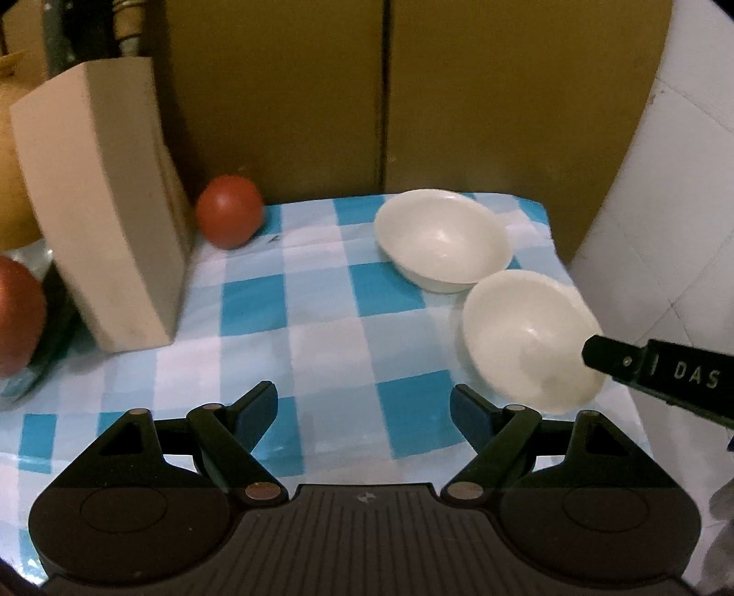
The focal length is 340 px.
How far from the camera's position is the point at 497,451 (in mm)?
75

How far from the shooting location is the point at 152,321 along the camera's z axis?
0.221m

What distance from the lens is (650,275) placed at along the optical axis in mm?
363

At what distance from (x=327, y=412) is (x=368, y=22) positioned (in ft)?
1.022

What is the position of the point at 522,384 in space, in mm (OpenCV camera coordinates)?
(118, 55, 232)

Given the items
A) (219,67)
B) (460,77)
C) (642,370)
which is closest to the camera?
(642,370)

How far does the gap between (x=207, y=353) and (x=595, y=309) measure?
1.921 feet

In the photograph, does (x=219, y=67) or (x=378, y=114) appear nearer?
(x=219, y=67)

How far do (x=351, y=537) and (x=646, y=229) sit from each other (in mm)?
532

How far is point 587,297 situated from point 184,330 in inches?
23.94

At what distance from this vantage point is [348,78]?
0.255 meters

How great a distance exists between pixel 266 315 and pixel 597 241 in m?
0.523

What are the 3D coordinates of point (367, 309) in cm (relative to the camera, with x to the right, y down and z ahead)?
(0.2, -0.1, 27.0)

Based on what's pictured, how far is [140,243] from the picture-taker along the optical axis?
197 mm

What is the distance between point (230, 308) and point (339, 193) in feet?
0.580

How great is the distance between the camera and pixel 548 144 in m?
0.330

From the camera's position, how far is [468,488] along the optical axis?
62mm

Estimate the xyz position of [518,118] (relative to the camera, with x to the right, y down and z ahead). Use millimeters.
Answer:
(165, -207, 301)

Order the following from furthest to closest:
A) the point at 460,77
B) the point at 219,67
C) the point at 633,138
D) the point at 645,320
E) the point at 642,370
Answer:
the point at 645,320, the point at 633,138, the point at 460,77, the point at 219,67, the point at 642,370

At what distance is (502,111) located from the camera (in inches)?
11.51

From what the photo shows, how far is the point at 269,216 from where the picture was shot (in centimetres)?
33.6

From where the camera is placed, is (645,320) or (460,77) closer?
(460,77)

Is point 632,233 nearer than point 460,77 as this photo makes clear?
No
